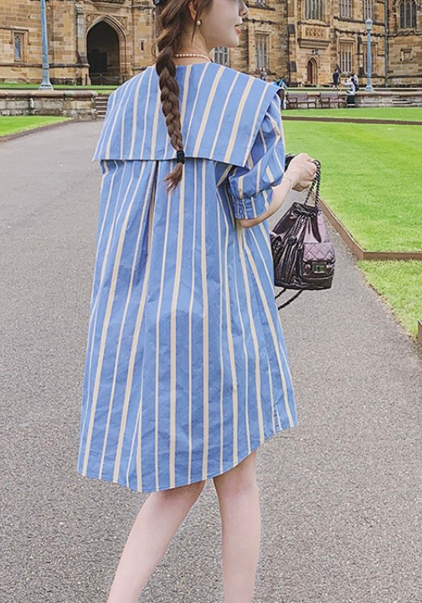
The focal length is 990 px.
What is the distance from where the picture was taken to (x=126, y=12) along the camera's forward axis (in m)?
54.7

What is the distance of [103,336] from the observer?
2.72m

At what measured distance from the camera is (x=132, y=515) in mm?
4074

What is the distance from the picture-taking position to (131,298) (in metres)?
2.67

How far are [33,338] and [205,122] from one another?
4.51m

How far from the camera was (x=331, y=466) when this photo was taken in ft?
15.0

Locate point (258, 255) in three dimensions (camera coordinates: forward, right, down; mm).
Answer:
(2806, 134, -130)

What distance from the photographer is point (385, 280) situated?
879cm

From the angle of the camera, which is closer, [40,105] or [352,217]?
[352,217]

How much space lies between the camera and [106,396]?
2710 mm

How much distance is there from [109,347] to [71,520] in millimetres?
1532

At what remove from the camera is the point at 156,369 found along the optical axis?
262 cm

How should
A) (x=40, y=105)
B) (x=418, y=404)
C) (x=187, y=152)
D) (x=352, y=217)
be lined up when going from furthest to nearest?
(x=40, y=105) → (x=352, y=217) → (x=418, y=404) → (x=187, y=152)

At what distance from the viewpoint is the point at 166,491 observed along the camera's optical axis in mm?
2720

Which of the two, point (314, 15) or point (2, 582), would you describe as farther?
point (314, 15)

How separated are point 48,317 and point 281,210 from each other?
644 cm

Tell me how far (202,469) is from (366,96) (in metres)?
49.2

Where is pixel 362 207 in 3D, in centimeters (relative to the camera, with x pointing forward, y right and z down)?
(1293, 199, -123)

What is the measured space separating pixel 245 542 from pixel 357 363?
3667mm

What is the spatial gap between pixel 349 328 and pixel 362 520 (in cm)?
342

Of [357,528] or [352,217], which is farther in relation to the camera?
[352,217]

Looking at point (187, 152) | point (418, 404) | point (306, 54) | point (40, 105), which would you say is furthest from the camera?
point (306, 54)

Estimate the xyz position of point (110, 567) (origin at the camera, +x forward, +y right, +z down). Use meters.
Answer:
(3.59, -0.36, 0.97)
